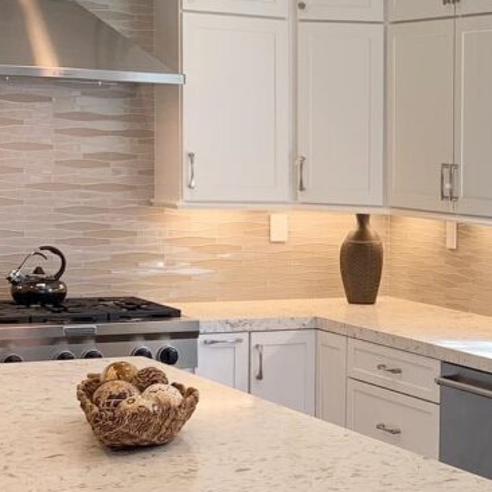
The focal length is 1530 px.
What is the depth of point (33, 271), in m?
5.723
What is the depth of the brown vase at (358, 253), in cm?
627.3
